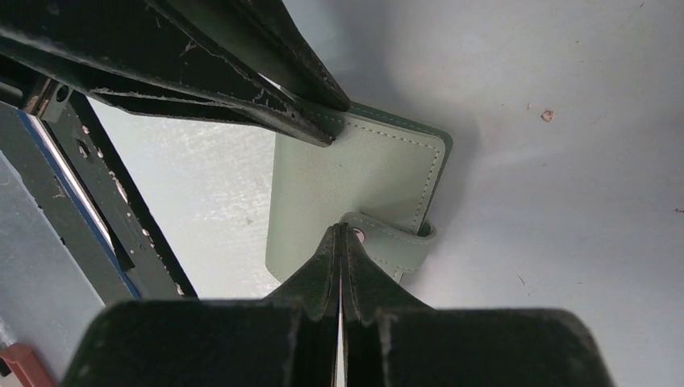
Tell me the distance from the viewpoint to point column 666, row 226. Report lengths in inches.
4.9

How far does point column 561, row 189 sit from point column 470, row 179? Report lengths in inches.
1.3

If I drew a straight line from point column 216, row 158 to point column 10, row 131, how long would it be? Report lengths in inches.
7.8

Which is closer: point column 286, row 286, point column 470, row 179?
point column 286, row 286

